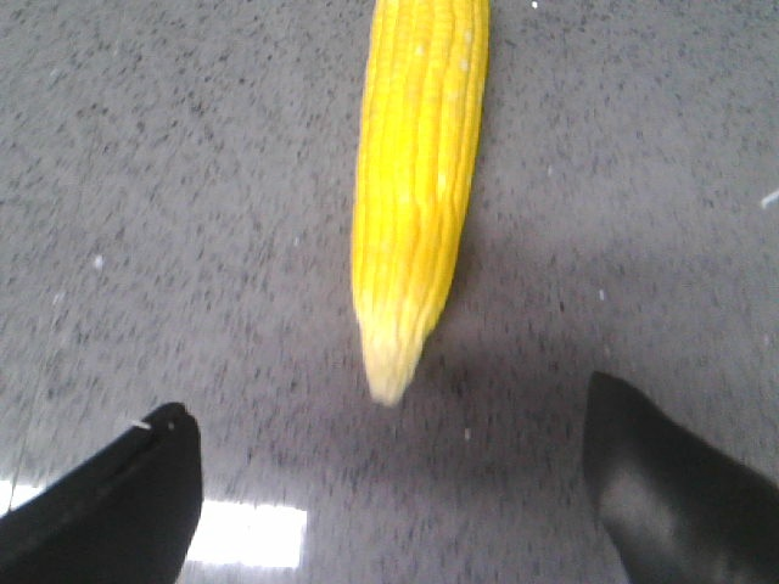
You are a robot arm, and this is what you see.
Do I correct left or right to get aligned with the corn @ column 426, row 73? right
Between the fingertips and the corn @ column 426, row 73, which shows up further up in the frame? the corn @ column 426, row 73
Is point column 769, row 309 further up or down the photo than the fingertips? up
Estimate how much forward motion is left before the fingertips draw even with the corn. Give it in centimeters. 15.2 cm
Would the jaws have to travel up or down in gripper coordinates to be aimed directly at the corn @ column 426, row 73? up
